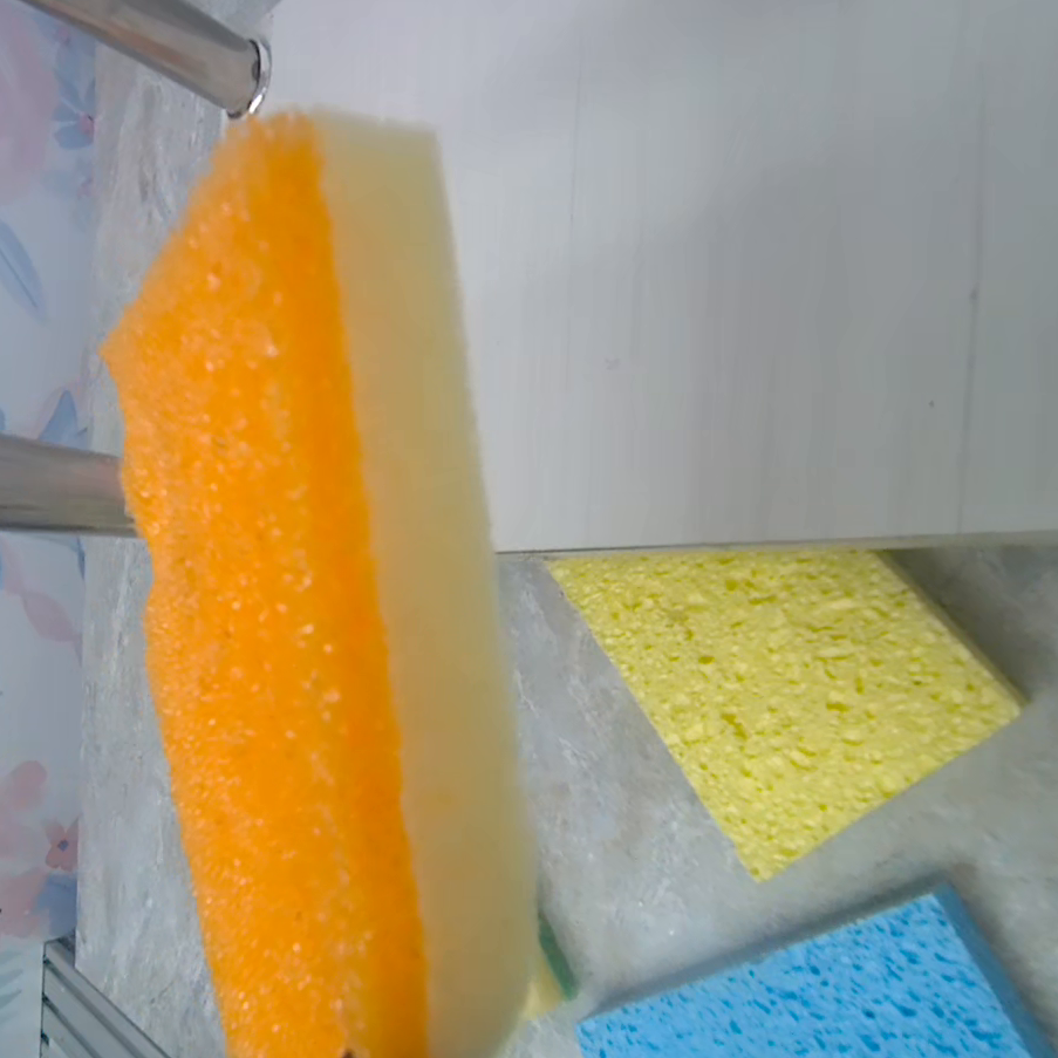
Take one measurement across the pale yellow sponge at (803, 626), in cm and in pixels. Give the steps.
Physical size ≈ 7.5 cm
Opposite edges: (655, 724), (893, 568)
Apparent size = √((893 − 655)² + (724 − 568)²) = 285 px
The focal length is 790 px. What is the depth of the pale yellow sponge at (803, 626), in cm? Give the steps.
Depth = focal length × physical size / apparent size = 790 × 7.5 / 285 = 20.8 cm
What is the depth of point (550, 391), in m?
0.217
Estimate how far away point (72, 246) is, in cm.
62.8
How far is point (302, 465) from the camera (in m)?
0.079
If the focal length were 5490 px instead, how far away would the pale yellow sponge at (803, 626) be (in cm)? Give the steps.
Depth = focal length × physical size / apparent size = 5490 × 7.5 / 285 = 144.5 cm
